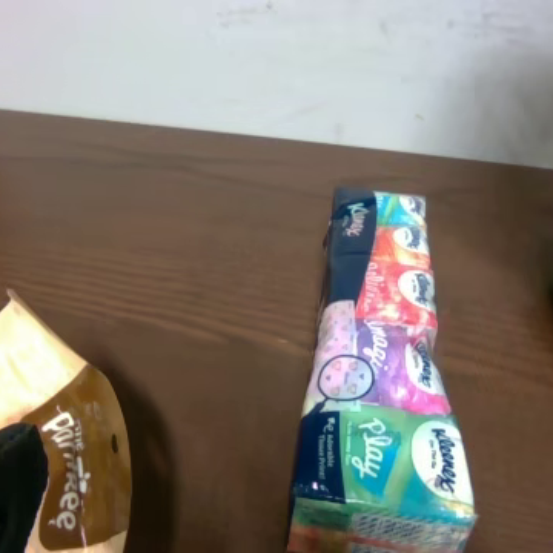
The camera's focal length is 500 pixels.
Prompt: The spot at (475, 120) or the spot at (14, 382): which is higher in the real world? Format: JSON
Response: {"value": "spot at (14, 382)"}

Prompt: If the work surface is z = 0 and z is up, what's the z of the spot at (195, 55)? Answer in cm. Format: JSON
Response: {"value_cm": 8.9}

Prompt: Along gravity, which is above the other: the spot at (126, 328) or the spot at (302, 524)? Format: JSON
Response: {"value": "spot at (302, 524)"}

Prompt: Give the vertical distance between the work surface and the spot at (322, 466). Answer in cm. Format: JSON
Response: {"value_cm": 5.9}

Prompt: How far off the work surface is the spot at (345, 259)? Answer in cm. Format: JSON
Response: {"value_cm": 6.2}

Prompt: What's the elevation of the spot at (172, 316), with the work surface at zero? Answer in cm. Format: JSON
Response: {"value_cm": 0.0}

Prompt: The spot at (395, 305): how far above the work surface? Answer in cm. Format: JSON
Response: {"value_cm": 6.4}

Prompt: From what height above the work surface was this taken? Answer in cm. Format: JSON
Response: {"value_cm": 24.3}

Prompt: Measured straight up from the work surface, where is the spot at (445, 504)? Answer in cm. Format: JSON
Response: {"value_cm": 5.7}

